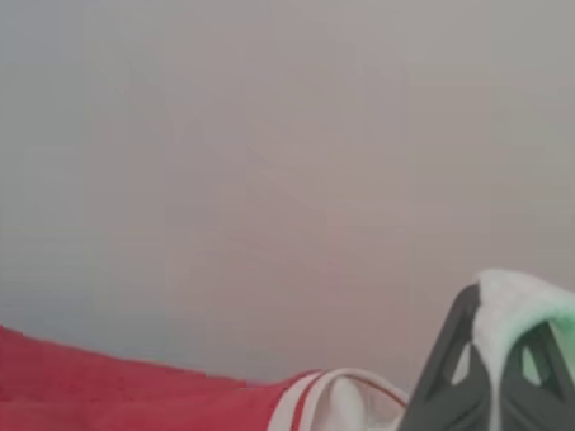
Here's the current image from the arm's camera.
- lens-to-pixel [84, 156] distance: 45.6 centimeters
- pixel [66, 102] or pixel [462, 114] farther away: pixel [66, 102]
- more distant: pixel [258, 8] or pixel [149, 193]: pixel [149, 193]
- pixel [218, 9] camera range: 35.6 centimeters
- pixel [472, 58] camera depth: 30.5 centimeters
